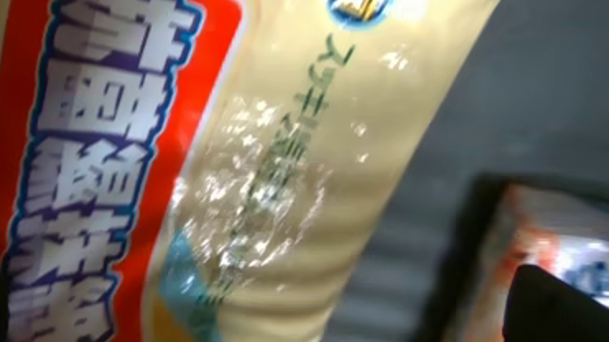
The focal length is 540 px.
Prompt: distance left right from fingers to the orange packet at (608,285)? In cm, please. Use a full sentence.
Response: Compared with the fingertips, the orange packet at (608,285) sits off to the side by 8.8 centimetres to the right.

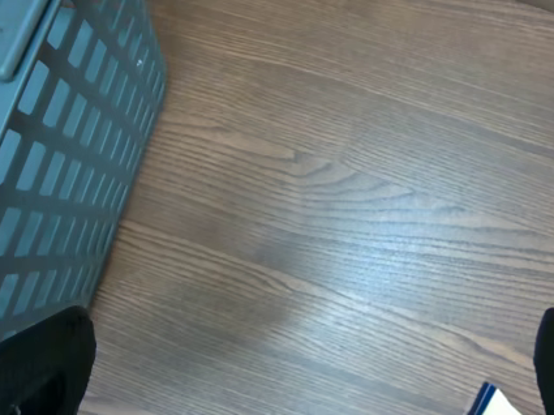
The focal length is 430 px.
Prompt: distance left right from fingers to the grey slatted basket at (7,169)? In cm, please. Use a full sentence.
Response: Compared with the fingertips, the grey slatted basket at (7,169) sits off to the side by 14.5 centimetres to the left.

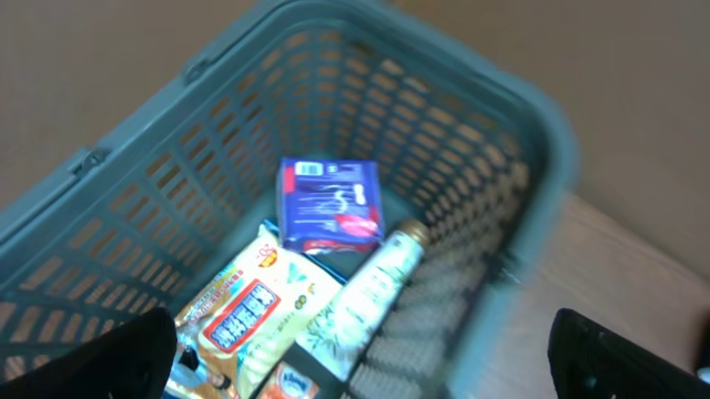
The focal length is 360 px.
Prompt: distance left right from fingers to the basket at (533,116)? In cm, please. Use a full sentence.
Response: Compared with the fingertips, the basket at (533,116) sits off to the side by 15.4 centimetres to the right.

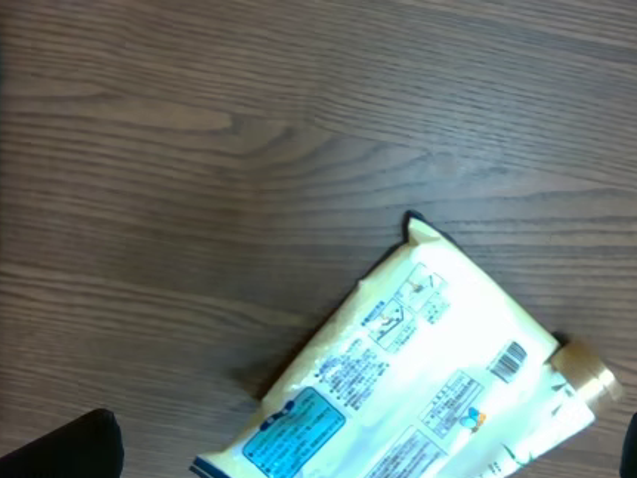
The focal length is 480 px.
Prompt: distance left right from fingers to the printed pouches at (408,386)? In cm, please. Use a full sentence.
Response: Compared with the fingertips, the printed pouches at (408,386) sits off to the side by 2.9 centimetres to the right.

